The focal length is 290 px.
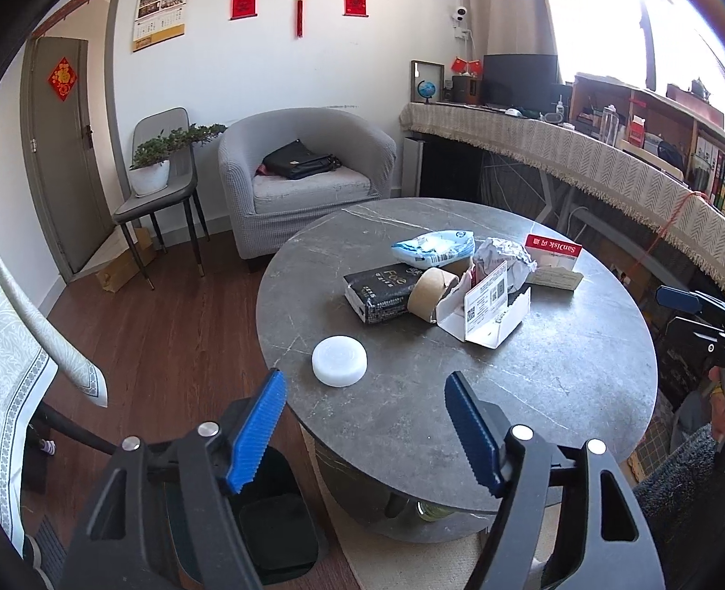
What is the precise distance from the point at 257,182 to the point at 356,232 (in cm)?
97.5

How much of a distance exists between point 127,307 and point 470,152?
2104 millimetres

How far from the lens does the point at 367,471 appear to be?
0.143 metres

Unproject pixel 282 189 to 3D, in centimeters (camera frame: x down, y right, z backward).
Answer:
(-41.1, -31.2, -102.4)

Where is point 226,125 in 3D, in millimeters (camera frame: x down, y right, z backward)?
(-931, -740, -1221)

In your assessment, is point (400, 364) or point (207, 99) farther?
point (207, 99)

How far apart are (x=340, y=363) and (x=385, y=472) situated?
0.081 metres

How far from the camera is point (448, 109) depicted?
3.876 ft

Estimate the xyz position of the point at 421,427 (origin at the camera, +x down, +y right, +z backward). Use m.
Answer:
(0.085, 0.038, -0.165)

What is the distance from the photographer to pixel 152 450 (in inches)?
2.45

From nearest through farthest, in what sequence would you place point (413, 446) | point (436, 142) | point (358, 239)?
point (413, 446) < point (358, 239) < point (436, 142)

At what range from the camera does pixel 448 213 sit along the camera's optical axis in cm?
43.7

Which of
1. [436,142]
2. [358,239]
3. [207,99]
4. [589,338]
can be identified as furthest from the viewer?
[436,142]

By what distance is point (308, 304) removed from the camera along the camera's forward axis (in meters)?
0.260

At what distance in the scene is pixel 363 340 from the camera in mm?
226

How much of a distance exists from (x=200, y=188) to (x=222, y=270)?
1.887 ft

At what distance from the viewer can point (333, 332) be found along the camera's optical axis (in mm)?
232

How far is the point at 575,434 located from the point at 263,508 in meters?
0.640

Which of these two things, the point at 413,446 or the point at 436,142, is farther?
the point at 436,142

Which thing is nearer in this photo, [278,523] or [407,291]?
[407,291]

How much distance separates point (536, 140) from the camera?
0.791m

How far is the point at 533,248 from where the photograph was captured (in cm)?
28.7

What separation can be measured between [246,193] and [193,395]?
0.718 metres
